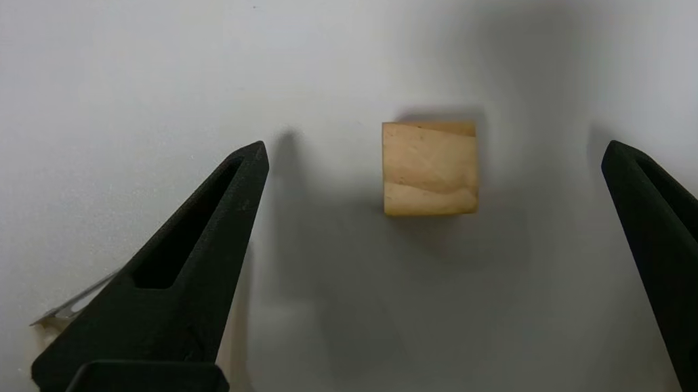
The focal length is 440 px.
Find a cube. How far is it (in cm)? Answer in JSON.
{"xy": [430, 168], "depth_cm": 12.5}
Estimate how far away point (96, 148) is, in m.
0.141
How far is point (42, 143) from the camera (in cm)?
13.9
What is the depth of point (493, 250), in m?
0.155
